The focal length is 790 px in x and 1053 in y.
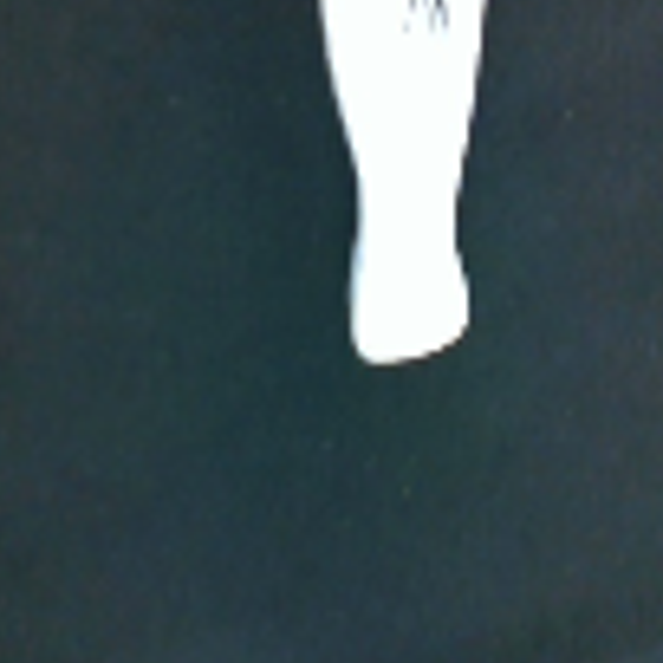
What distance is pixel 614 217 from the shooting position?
16.7cm

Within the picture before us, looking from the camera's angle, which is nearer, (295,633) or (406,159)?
(406,159)

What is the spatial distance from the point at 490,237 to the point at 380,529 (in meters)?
0.06

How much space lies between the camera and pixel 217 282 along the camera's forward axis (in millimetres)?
175

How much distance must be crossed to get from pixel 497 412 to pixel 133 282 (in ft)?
0.28

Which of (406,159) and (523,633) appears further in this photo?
(523,633)

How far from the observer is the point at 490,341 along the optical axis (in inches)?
7.00

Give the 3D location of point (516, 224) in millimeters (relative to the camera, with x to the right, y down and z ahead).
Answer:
(39, -17, 168)

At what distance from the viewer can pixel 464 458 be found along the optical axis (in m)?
0.19

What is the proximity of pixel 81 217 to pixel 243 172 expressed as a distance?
37 mm

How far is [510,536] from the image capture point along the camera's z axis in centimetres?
19.6

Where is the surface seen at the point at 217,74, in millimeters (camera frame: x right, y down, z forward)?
(-23, -39, 159)

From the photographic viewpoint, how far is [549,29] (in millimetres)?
154

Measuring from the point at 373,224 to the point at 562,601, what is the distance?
0.10 m

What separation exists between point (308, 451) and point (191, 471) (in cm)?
2.9

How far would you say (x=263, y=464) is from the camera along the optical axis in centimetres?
19.2

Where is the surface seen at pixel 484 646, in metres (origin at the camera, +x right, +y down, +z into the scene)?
(0.039, 0.061, 0.209)

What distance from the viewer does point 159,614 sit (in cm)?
20.9

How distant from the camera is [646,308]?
17.4 cm

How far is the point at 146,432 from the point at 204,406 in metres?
0.02
